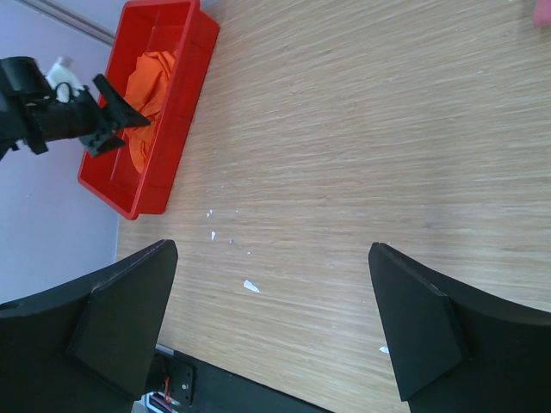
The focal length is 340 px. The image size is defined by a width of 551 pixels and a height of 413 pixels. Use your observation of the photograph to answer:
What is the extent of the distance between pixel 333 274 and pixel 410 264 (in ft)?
1.17

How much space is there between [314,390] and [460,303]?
0.44 m

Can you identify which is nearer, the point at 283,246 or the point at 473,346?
the point at 473,346

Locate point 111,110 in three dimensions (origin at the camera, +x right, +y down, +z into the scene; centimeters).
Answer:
(-28.4, -16.4, 57.4)

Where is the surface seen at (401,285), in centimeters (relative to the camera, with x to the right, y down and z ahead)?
(4.1, 2.6, 11.1)

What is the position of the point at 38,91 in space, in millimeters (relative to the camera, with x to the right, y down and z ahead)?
(-349, -168, 488)

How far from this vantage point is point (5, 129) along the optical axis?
0.45 meters

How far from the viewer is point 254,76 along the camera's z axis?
592mm

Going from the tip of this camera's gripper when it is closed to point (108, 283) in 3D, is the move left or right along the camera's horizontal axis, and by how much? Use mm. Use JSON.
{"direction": "left", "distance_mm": 43}

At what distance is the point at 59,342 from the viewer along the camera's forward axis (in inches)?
2.78

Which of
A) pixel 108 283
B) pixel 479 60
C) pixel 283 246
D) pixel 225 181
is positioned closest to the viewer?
pixel 108 283

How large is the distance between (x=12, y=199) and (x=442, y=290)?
0.88 m

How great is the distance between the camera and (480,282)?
35.2cm

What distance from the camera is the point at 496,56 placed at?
0.36 metres

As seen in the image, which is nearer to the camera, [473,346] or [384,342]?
[473,346]

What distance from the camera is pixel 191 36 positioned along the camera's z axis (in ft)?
2.00

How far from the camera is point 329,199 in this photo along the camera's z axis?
473 millimetres

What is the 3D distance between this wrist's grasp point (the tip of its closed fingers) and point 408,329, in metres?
0.07

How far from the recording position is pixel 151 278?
0.12m

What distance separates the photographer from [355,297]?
0.43 metres

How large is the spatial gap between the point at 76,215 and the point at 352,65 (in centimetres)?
72.6

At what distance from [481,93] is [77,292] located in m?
0.42

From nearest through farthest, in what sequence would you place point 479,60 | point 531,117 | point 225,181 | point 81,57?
point 531,117, point 479,60, point 225,181, point 81,57

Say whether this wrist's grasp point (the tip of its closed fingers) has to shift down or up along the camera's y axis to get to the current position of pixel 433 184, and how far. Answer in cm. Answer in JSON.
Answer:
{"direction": "up", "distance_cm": 4.3}

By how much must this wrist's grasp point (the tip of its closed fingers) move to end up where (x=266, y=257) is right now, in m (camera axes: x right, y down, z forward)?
(-0.013, 0.063, 0.382)

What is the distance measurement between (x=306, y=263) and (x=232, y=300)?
0.16 metres
